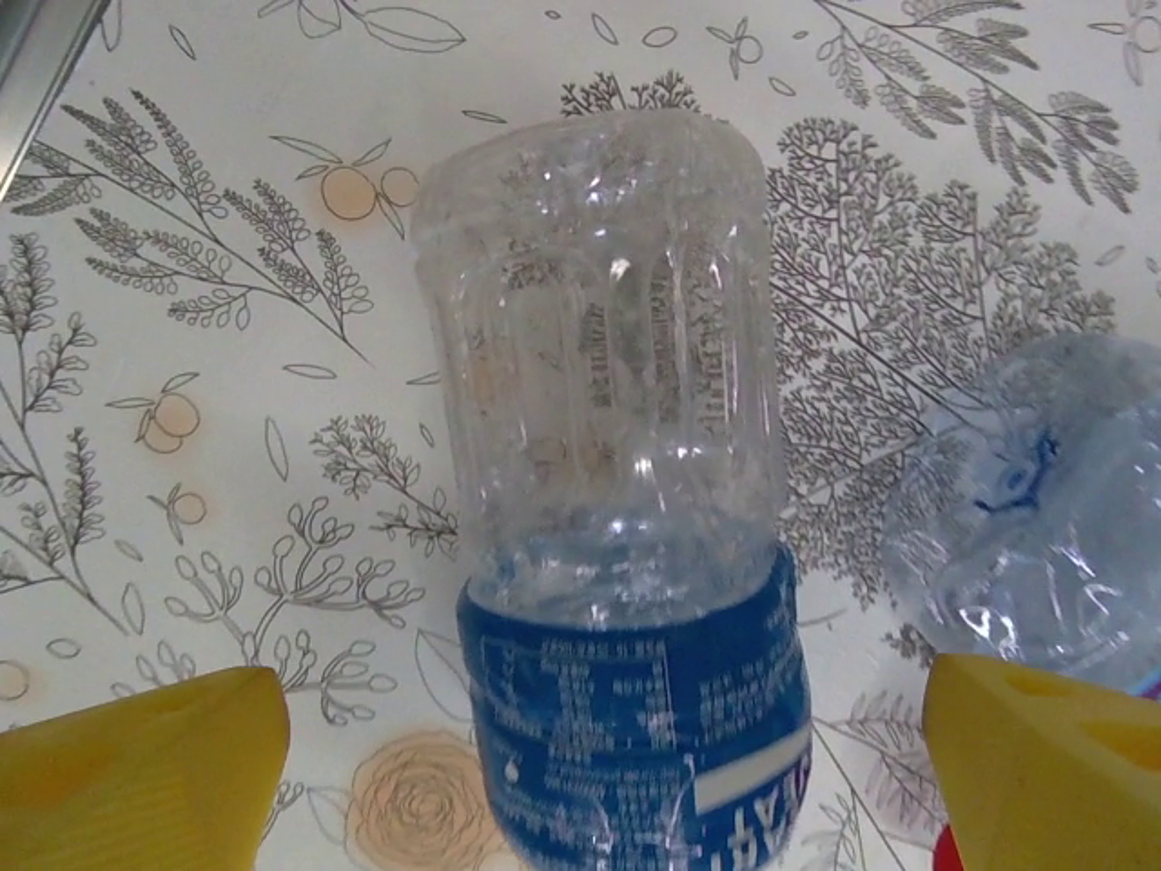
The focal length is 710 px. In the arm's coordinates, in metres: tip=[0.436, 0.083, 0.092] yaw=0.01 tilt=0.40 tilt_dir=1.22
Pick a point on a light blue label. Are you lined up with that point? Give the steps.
Light blue label: pixel (643, 748)
Going straight down, the gripper lands at: (589, 664)
Offset right in the image ≈ 0.008 m
Offset up in the image ≈ -0.012 m
Image right, in the arm's axes = (cos(yaw), sin(yaw)) = (cos(0.01), sin(0.01)) = (1.000, 0.010)
Image up, in the arm's axes = (-sin(yaw), cos(yaw)) = (-0.010, 1.000)
Move = offset right * image right + offset up * image up = 0.008 * (1.000, 0.010) + (-0.012) * (-0.010, 1.000) = (0.008, -0.012) m
Target = tip + move = (0.436, 0.083) + (0.008, -0.012) = (0.444, 0.071) m
Distance to move = sqrt(0.008^2 + (-0.012)^2) = 0.014 m
Lined up (within 0.02 m)? 0.014 < 0.02, so yes
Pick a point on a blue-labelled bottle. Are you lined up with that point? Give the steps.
Blue-labelled bottle: pixel (594, 264)
Going straight down, the gripper lands at: (589, 664)
Offset right in the image ≈ 0.011 m
Offset up in the image ≈ 0.067 m
Image right, in the arm's axes = (cos(yaw), sin(yaw)) = (cos(0.01), sin(0.01)) = (1.000, 0.010)
Image up, in the arm's axes = (-sin(yaw), cos(yaw)) = (-0.010, 1.000)
Move = offset right * image right + offset up * image up = 0.011 * (1.000, 0.010) + 0.067 * (-0.010, 1.000) = (0.010, 0.067) m
Target = tip + move = (0.436, 0.083) + (0.010, 0.067) = (0.446, 0.150) m
Distance to move = sqrt(0.010^2 + 0.067^2) = 0.068 m
Lined up (within 0.02 m)? 0.068 >= 0.02, so no
